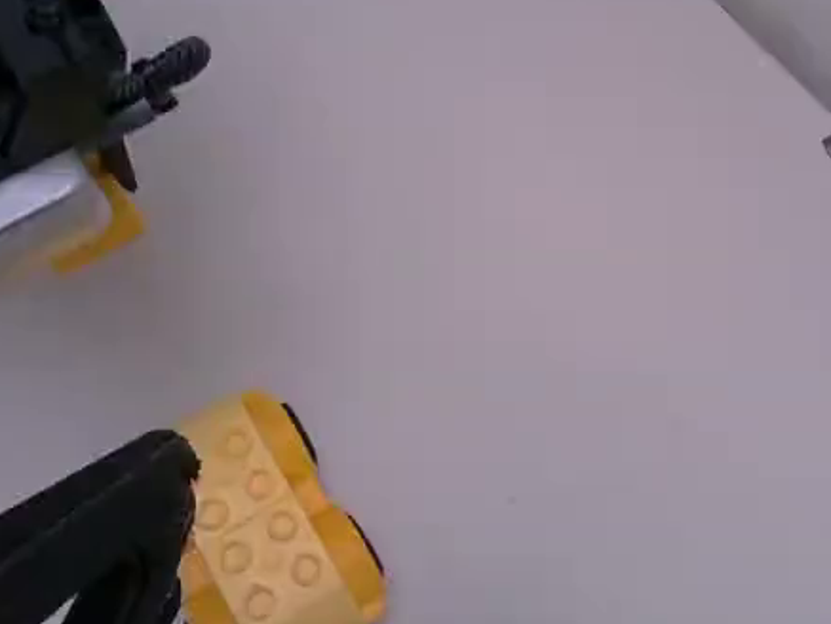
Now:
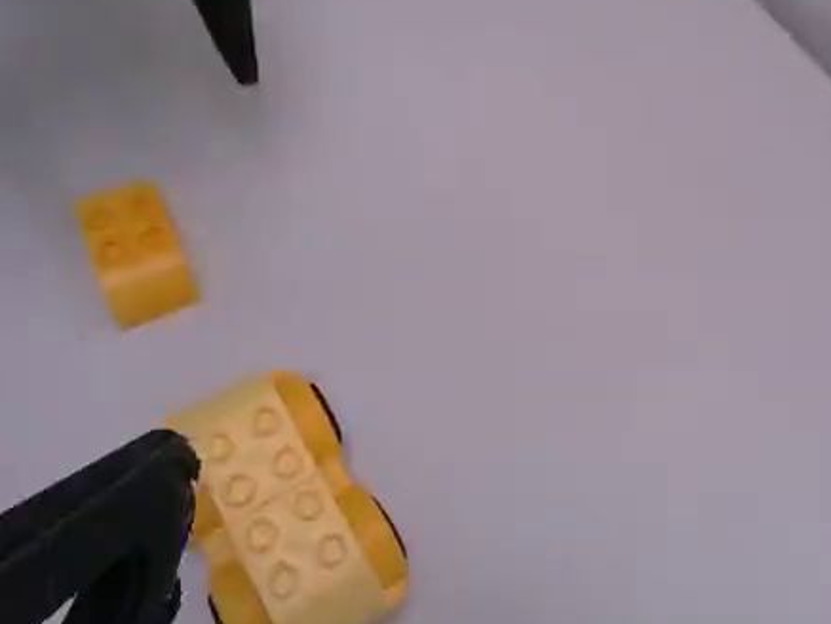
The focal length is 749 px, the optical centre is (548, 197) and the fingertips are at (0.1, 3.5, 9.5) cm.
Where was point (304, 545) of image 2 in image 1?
[279, 565]
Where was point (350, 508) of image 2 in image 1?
[324, 527]
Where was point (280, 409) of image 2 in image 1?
[251, 431]
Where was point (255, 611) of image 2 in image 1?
out of view
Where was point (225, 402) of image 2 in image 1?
[195, 425]
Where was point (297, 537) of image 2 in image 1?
[271, 558]
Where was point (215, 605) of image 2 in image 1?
out of view
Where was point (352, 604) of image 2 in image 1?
[328, 622]
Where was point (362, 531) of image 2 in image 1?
[336, 550]
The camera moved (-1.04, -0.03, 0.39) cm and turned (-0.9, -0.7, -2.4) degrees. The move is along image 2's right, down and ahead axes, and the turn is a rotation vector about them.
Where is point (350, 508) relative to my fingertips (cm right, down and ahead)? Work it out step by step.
Same point in image 1: (324, 527)
Lens distortion: small
Without the rotation = (324, 527) rotated by (0.9, 0.7, 2.4) degrees = (322, 503)
Parallax in x = 322 - 350 = -28 px
Pixels from centre = 322 - 548 = -226 px
Depth = (focal length * move right - pixels from centre * move ahead) / parallax = (749 * (-1.04) - (-226) * 0.39) / (-28) = (-778.96 - (-88.14)) / (-28) = -690.82 / (-28) = 24.7 cm
Right of the camera ~ -6.6 cm
Down from the camera ~ 10.4 cm
From the fingertips = (right, down, depth) - fingertips = (-6.6, 10.4, 24.7) - (0.1, 3.5, 9.5) = (-6.7, 6.9, 15.2) cm
Between the fingers? no
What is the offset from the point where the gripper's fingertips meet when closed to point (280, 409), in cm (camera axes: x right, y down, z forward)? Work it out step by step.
Same point in image 1: (251, 431)
Lens distortion: small
Without the rotation = (251, 431) rotated by (0.9, 0.7, 2.4) degrees = (254, 405)
Parallax in x = 254 - 280 = -26 px
Pixels from centre = 254 - 548 = -294 px
Depth = (focal length * move right - pixels from centre * move ahead) / parallax = (749 * (-1.04) - (-294) * 0.39) / (-26) = (-778.96 - (-114.66)) / (-26) = -664.3 / (-26) = 25.5 cm
Right of the camera = (x - centre x) * depth / focal length = (280 - 548) * 25.5 / 749 = -9.1 cm
Down from the camera = (y - centre y) * depth / focal length = (409 - 197) * 25.5 / 749 = 7.2 cm
From the fingertips = (right, down, depth) - fingertips = (-9.1, 7.2, 25.5) - (0.1, 3.5, 9.5) = (-9.2, 3.7, 16.0) cm
Between the fingers? no
